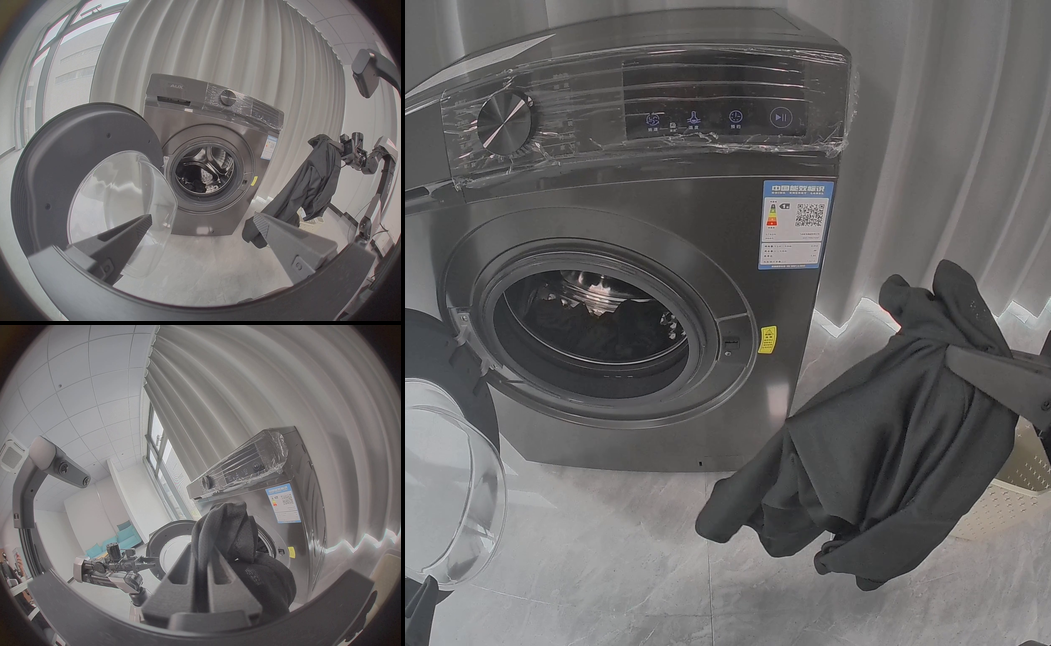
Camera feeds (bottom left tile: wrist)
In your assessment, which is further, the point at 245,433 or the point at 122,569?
the point at 245,433

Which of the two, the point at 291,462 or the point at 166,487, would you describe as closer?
the point at 291,462

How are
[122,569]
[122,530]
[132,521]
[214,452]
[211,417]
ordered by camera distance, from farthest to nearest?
[122,530]
[132,521]
[214,452]
[211,417]
[122,569]

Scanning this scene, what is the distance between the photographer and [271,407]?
0.457 meters

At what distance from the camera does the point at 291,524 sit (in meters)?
0.222

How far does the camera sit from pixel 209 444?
0.950m

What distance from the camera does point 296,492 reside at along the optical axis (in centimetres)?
19.4

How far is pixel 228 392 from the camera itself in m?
0.568

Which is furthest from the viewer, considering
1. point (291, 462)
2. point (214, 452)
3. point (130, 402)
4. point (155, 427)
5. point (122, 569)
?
point (155, 427)

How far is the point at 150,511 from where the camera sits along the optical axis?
367.0 centimetres

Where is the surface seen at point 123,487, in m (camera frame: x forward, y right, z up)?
(3.327, -2.718, -0.070)

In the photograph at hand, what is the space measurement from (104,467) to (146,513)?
7.128 ft

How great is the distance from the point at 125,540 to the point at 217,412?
4116 millimetres

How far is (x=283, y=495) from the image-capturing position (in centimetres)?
21.9

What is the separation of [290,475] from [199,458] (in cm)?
100.4

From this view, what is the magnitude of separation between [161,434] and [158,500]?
2.497m

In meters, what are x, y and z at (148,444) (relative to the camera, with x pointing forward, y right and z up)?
(2.904, -1.514, 1.217)

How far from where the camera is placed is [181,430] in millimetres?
1152

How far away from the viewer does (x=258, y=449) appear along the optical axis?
0.225 meters

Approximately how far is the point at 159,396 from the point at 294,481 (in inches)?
68.37

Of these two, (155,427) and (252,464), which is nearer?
(252,464)

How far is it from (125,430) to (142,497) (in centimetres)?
234.2

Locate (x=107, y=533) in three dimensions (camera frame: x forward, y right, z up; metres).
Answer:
(2.969, -3.364, -1.746)
